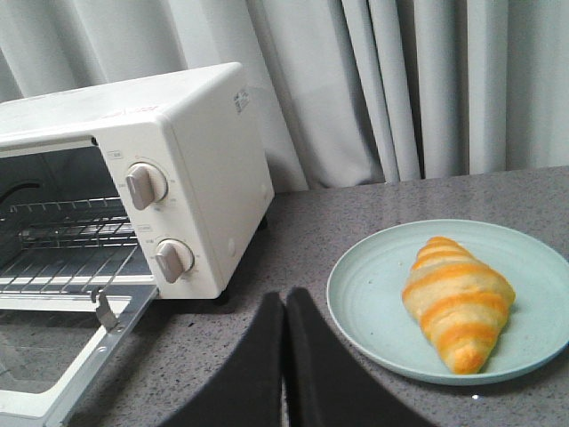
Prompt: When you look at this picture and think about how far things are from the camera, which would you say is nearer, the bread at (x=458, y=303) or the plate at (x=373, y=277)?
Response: bread

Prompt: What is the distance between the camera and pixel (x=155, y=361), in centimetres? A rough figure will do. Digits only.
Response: 40

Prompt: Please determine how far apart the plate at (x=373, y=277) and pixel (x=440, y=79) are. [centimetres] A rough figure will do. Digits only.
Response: 29

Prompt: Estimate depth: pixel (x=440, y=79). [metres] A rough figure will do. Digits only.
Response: 0.56

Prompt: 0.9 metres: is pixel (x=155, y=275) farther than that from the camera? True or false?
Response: False

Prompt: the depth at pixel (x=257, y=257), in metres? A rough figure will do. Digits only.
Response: 0.52

